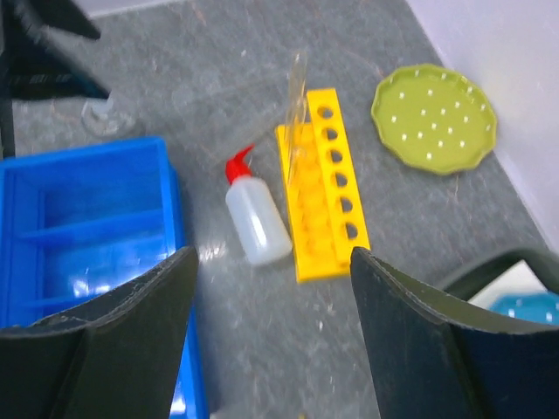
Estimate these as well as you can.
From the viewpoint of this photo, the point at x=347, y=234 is 39 cm away.
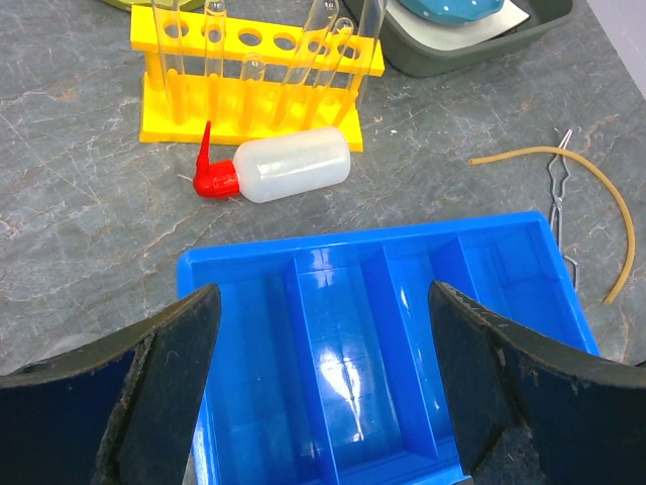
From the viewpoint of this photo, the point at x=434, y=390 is 38 cm away.
